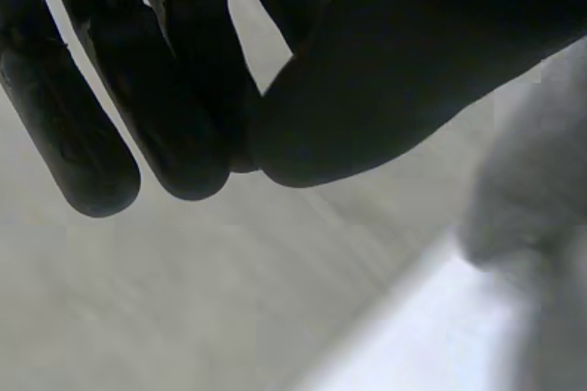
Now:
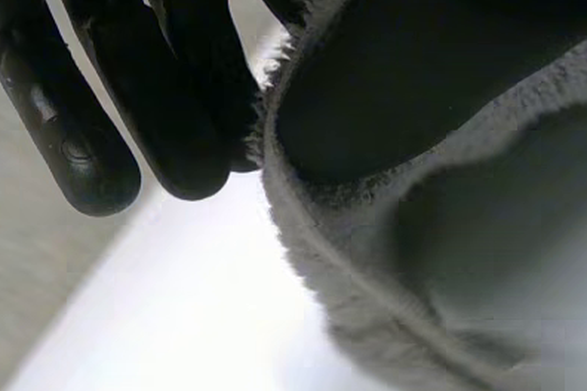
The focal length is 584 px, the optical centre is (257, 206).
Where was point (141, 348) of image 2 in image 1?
out of view
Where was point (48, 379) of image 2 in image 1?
out of view
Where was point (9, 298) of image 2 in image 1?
out of view
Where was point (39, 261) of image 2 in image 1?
out of view
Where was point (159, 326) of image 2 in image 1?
out of view
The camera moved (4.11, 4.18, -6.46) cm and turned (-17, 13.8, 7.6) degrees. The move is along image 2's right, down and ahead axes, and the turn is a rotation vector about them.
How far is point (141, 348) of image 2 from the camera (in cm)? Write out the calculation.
Same point in image 1: out of view, so can't triangulate
Depth ~ 49.3 cm
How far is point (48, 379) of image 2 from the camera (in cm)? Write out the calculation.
Same point in image 1: out of view, so can't triangulate
Depth ~ 61.4 cm
